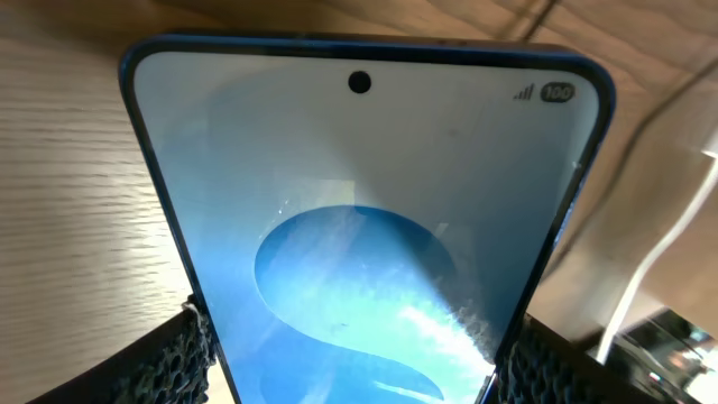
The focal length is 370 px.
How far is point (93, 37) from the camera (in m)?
0.110
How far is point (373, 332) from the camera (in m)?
0.090
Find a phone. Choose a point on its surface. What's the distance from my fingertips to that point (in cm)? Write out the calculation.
Where the fingertips would meet: at (358, 331), depth ≈ 9.5 cm
Phone: at (370, 162), depth ≈ 6.8 cm
Forward = object depth - fingertip depth = 6.8 - 9.5 = -2.7 cm
Right of the fingertips ≈ 0.3 cm
Down from the fingertips ≈ -4.1 cm
Total distance = √(forward² + right² + down²) = √((-2.7)² + 0.3² + (-4.1)²) = 4.9 cm
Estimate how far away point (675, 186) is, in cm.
43.0
